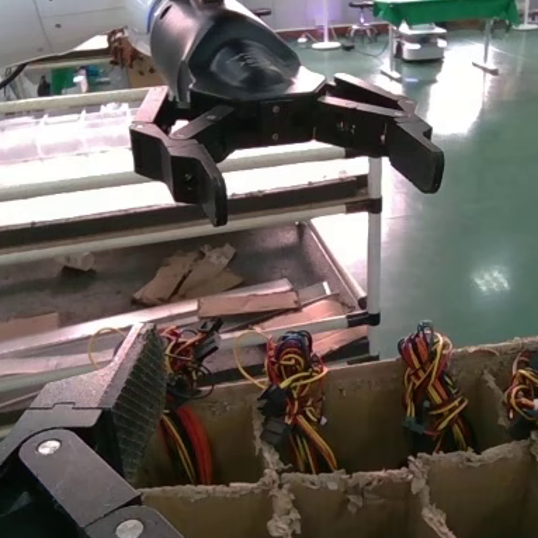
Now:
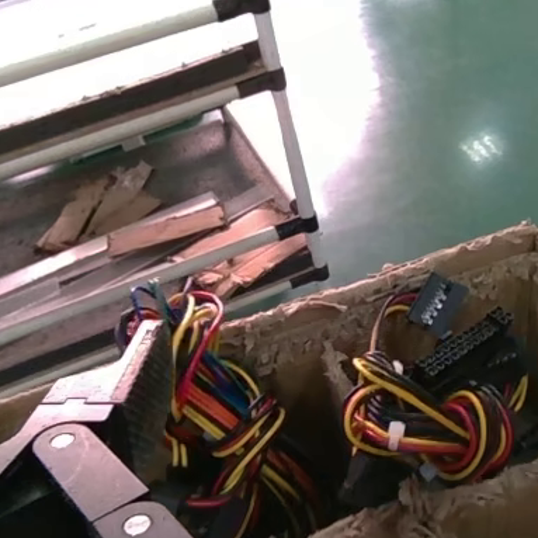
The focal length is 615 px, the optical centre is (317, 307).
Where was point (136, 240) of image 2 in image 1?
[222, 308]
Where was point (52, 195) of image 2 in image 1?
[146, 258]
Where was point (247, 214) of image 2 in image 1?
[317, 302]
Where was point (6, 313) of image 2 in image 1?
[107, 348]
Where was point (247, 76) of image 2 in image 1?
[355, 199]
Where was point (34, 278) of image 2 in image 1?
[131, 324]
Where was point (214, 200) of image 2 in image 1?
[288, 286]
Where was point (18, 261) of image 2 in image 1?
[117, 307]
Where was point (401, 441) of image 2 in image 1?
out of view
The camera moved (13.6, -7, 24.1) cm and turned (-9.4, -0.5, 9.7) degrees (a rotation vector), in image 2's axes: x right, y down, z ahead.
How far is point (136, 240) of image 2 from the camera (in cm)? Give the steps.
In image 1: (222, 308)
Lens distortion: small
Without the rotation = (222, 308) rotated by (9.4, 0.5, -9.7) degrees = (219, 223)
Disparity in x = 219 - 136 = 83 px
Pixels from centre = 219 - 317 = -98 px
Depth = (focal length * move right - pixels from centre * move ahead) / disparity = (615 * 13.6 - (-98) * 24.1) / 83 = (8364 - (-2361.8)) / 83 = 10725.8 / 83 = 129.2 cm
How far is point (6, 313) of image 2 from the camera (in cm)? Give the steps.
In image 1: (107, 348)
Lens distortion: small
Without the rotation = (107, 348) rotated by (9.4, 0.5, -9.7) degrees = (115, 282)
Disparity in x = 115 - 6 = 109 px
Pixels from centre = 115 - 317 = -202 px
Depth = (focal length * move right - pixels from centre * move ahead) / disparity = (615 * 13.6 - (-202) * 24.1) / 109 = (8364 - (-4868.2)) / 109 = 13232.2 / 109 = 121.4 cm
